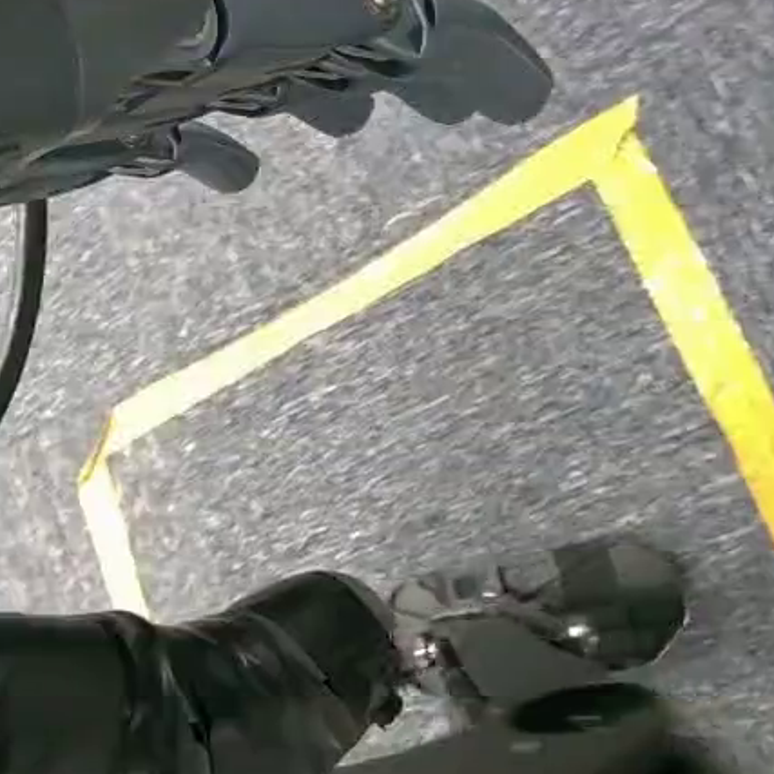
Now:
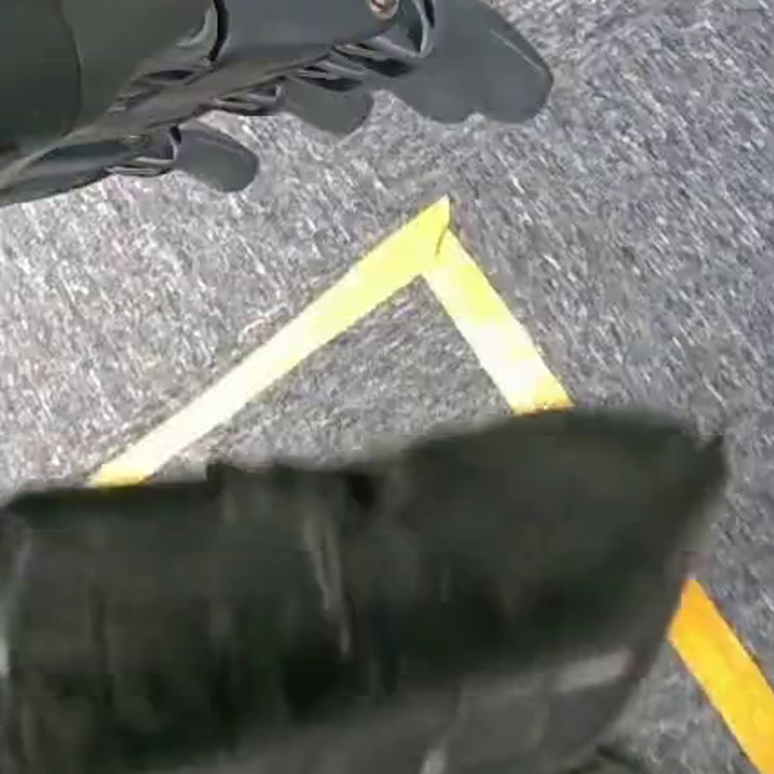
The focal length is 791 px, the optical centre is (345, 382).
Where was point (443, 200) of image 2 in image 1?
[630, 99]
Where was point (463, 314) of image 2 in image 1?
[632, 229]
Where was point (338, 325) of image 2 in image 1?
[492, 225]
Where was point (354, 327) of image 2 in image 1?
[509, 229]
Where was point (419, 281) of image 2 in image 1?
[589, 187]
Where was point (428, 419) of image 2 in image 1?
[575, 338]
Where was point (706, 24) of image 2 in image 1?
out of view
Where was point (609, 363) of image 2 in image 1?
out of view
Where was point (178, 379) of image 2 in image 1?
[315, 265]
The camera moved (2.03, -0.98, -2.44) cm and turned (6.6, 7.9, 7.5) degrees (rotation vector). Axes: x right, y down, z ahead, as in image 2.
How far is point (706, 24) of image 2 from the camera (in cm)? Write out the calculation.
Same point in image 1: out of view, so can't triangulate
Depth ≈ 51.0 cm
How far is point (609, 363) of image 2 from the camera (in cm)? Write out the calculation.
Same point in image 1: out of view, so can't triangulate
Depth ≈ 51.6 cm
